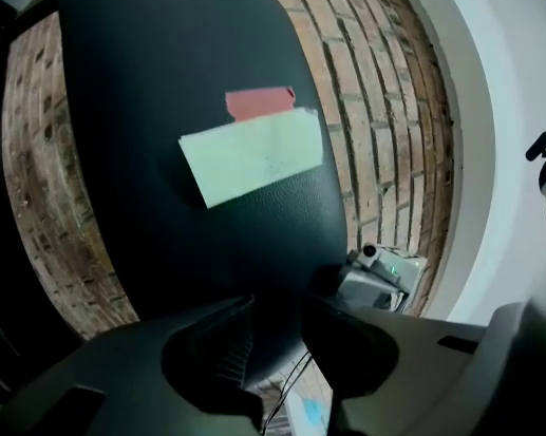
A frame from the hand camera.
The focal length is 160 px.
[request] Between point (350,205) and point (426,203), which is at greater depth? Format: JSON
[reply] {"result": "point (426,203)"}
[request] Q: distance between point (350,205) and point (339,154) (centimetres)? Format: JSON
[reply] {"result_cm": 9.3}
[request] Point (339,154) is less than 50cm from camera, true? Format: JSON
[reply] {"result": true}
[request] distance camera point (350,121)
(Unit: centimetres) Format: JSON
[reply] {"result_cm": 22.8}
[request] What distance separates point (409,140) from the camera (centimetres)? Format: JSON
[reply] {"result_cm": 25.8}
